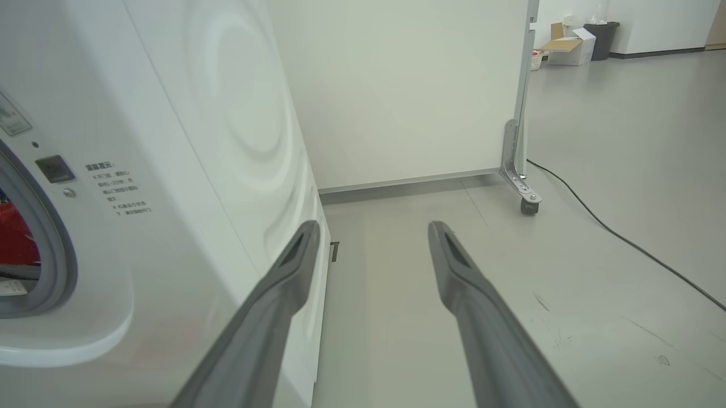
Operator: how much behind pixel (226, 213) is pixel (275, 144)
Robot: around 6.8 inches
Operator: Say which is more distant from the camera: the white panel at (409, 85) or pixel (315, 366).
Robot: the white panel at (409, 85)
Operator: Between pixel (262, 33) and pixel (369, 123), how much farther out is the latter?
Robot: around 14.0 inches
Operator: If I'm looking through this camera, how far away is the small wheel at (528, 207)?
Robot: around 30.8 inches
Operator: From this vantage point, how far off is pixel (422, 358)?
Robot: around 20.6 inches
